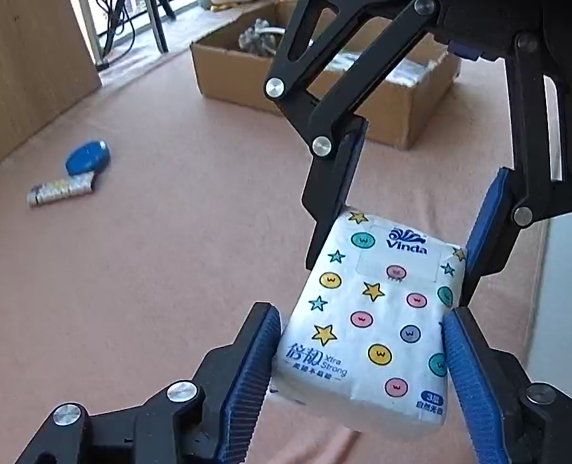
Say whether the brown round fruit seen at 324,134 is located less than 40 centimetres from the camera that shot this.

No brown round fruit in view, so I can't say.

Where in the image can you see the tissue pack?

380,324

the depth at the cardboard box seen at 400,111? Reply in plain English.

30.5 centimetres or so.

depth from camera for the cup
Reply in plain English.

I don't see any cup in this image.

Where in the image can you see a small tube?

62,191

